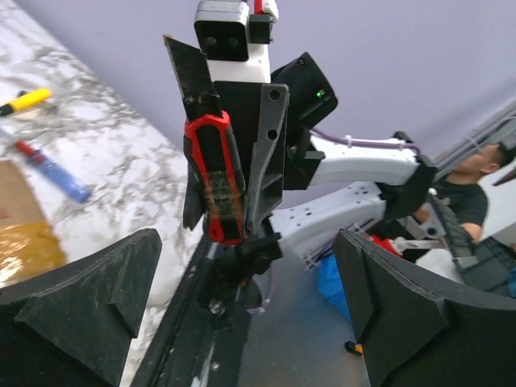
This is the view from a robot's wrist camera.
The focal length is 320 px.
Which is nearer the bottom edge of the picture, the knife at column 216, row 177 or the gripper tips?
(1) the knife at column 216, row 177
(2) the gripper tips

(2) the gripper tips

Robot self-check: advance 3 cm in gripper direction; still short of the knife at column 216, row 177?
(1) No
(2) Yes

(2) Yes

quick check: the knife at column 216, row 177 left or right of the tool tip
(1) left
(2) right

(1) left

